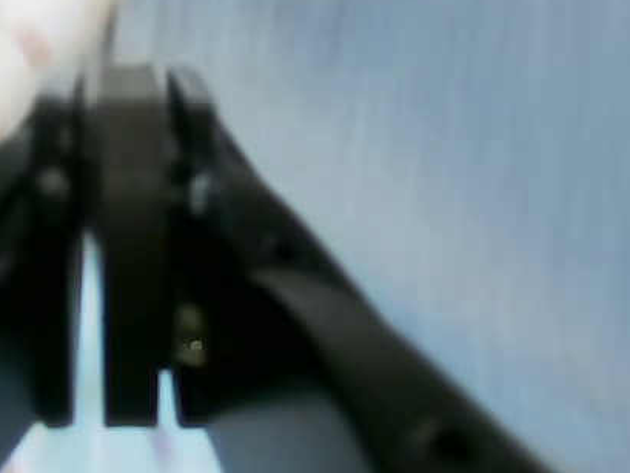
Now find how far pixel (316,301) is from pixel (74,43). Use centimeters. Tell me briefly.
Pixel (316,301) lies at a distance from pixel (74,43) of about 19.2 centimeters.
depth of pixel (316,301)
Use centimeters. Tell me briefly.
Pixel (316,301) has a depth from the camera of 8.3 centimeters.
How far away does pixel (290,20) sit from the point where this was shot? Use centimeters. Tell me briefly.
The depth of pixel (290,20) is 29.4 centimeters.
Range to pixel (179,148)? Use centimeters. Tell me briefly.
From where the picture was taken, pixel (179,148) is about 10.3 centimeters away.
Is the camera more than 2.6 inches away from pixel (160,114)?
yes
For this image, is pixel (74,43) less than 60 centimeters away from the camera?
yes
